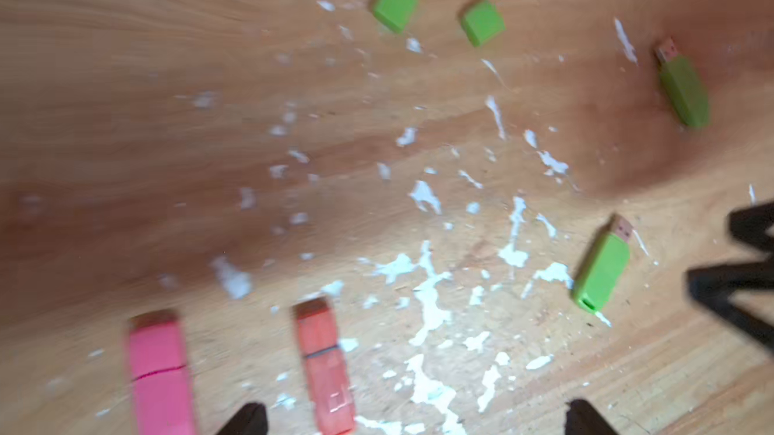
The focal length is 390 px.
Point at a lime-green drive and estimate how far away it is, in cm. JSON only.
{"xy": [601, 268], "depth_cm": 22.8}
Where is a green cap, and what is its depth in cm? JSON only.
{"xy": [394, 4], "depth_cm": 19.4}
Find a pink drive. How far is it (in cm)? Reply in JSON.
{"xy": [161, 395], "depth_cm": 15.8}
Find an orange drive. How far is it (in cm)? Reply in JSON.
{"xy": [325, 377], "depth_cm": 17.5}
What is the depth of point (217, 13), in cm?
17.4
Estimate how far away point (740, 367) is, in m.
0.268
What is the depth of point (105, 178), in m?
0.160
